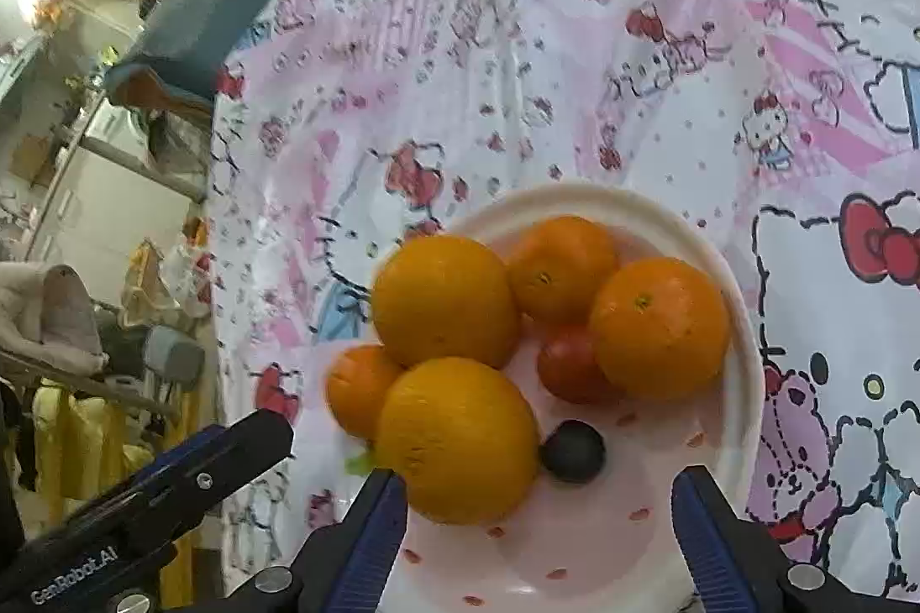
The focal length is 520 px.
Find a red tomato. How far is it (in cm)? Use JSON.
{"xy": [573, 365], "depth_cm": 18.1}
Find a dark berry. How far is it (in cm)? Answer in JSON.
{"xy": [573, 452], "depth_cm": 18.1}
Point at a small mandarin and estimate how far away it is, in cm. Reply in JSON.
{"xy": [359, 388], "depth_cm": 21.2}
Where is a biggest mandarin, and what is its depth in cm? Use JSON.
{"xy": [661, 327], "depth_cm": 14.0}
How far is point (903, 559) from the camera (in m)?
0.116
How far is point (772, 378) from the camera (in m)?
0.152
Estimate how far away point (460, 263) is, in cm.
19.8
